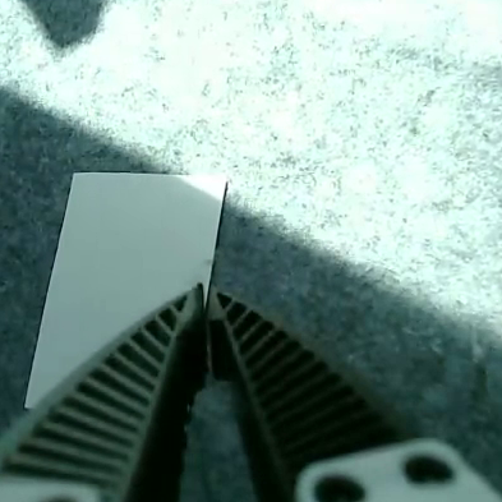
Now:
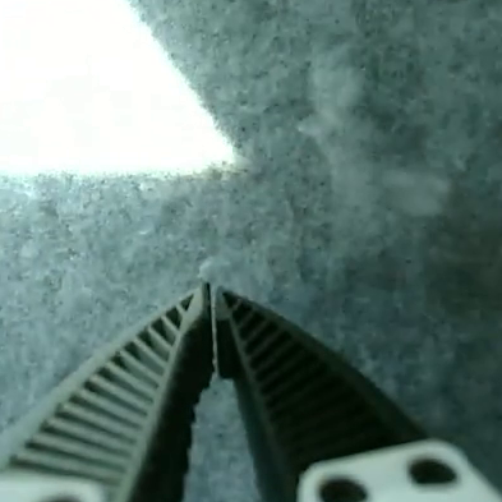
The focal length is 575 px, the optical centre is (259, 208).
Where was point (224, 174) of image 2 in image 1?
out of view
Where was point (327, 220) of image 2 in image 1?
out of view
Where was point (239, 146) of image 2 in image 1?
out of view
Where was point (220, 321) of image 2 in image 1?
on the gripper
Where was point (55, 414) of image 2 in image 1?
on the gripper
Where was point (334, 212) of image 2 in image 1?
out of view
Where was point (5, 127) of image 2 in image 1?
[441, 256]
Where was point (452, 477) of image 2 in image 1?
on the gripper
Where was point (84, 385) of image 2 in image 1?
on the gripper
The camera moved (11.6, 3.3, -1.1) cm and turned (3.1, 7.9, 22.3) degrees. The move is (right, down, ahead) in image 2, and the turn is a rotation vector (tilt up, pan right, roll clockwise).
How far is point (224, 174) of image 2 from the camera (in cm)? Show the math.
In image 1: out of view, so can't triangulate
Depth ≈ 16.0 cm
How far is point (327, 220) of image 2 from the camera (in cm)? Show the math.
In image 1: out of view, so can't triangulate
Depth ≈ 14.9 cm
